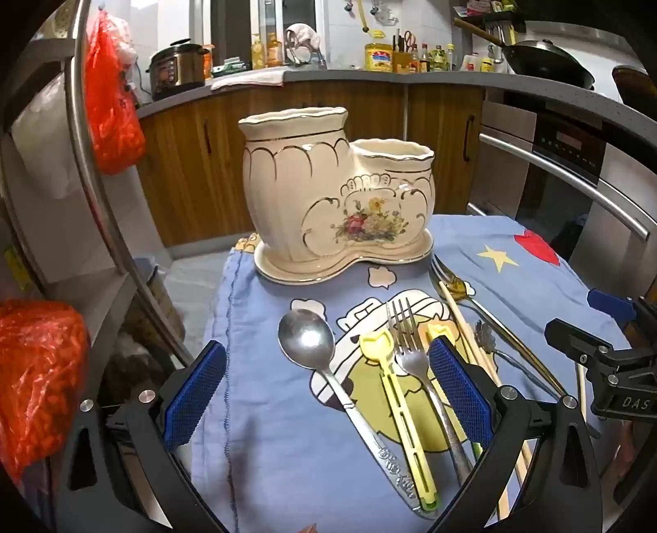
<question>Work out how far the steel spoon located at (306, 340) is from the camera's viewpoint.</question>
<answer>17.9cm</answer>
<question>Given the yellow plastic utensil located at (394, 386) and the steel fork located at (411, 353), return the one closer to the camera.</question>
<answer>The yellow plastic utensil</answer>
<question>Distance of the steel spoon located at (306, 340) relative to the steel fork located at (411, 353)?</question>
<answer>7.9cm</answer>
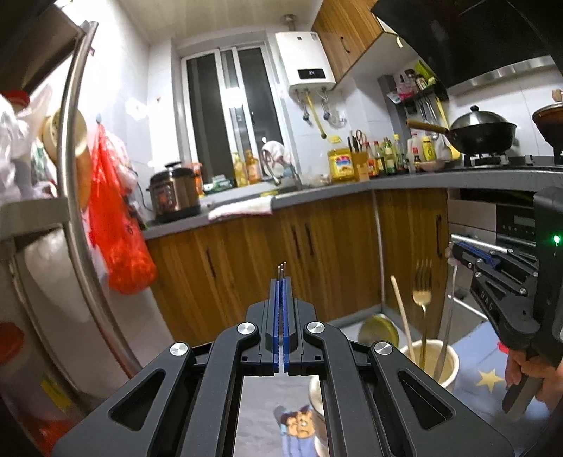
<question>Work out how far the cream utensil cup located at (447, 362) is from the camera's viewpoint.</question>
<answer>15.4cm</answer>
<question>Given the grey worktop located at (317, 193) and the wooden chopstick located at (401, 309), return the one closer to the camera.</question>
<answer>The wooden chopstick</answer>
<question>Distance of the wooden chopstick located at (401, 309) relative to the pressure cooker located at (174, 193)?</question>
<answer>104.1cm</answer>
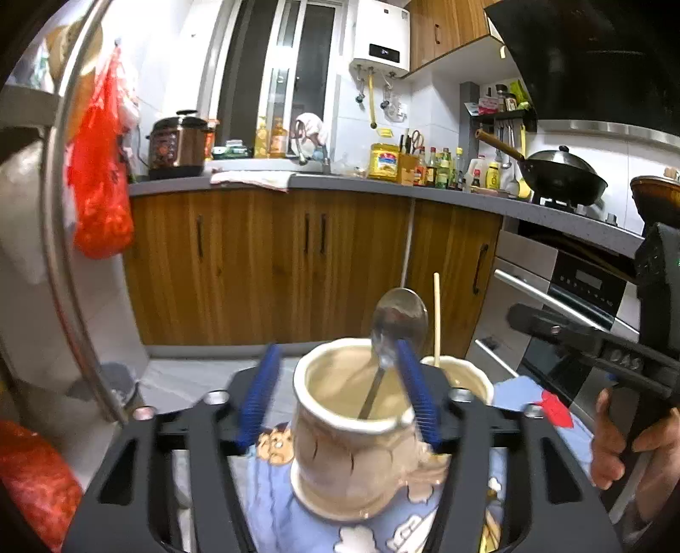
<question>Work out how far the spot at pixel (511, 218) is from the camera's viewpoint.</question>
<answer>60.2cm</answer>
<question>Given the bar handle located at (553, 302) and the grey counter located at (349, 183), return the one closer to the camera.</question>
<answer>The bar handle</answer>
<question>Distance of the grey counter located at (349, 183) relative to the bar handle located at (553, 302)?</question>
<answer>75.8cm</answer>
